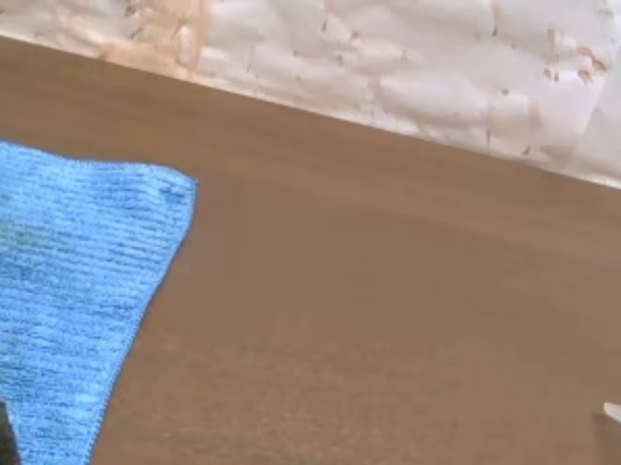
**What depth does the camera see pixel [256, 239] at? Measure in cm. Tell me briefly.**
Maybe 42.7cm.

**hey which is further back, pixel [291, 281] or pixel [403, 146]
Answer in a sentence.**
Pixel [403, 146] lies farther out.

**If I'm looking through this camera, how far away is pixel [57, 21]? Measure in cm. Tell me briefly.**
57.7cm.

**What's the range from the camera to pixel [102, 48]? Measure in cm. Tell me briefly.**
Roughly 58.9cm from the viewpoint.

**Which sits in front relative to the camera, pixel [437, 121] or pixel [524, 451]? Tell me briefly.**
Pixel [524, 451], I think.

